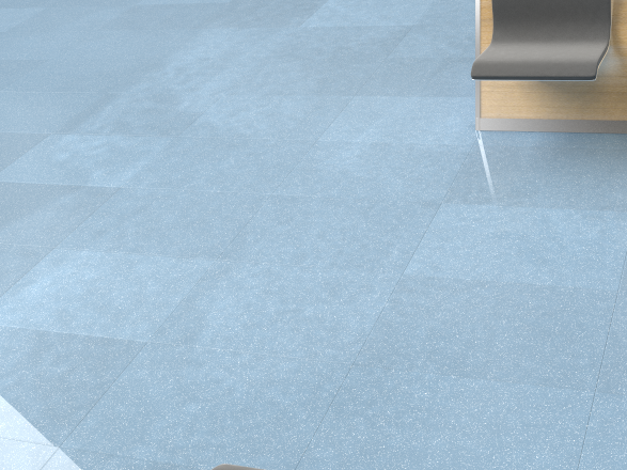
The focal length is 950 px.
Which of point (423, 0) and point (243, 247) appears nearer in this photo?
point (243, 247)

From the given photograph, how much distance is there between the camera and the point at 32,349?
3.31m

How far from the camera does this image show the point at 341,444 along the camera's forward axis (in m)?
2.62

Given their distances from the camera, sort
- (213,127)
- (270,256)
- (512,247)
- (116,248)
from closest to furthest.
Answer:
(512,247), (270,256), (116,248), (213,127)

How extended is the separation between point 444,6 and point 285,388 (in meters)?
3.42

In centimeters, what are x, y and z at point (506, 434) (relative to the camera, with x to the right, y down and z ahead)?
(52, 54, 253)

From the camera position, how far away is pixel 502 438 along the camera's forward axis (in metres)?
2.52

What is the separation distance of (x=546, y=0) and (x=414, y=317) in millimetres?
1595

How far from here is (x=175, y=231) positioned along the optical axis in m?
3.84

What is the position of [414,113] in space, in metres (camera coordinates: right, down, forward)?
(0.47, -0.57, 4.40)

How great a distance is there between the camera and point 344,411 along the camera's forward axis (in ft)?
8.96

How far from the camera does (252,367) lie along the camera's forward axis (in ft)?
9.81

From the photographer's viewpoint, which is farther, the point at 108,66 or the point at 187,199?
the point at 108,66

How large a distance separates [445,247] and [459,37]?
6.98 ft

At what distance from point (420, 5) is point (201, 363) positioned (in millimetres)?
3372

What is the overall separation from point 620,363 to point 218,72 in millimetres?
3256

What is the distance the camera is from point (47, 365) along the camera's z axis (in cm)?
321

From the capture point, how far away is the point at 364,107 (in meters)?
4.57

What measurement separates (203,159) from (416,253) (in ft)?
4.53

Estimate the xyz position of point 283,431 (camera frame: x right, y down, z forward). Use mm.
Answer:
(-84, 558, 2713)

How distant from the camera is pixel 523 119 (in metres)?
4.04

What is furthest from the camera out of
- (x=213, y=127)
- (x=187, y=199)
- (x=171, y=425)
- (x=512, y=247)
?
(x=213, y=127)

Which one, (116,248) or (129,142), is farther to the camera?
(129,142)
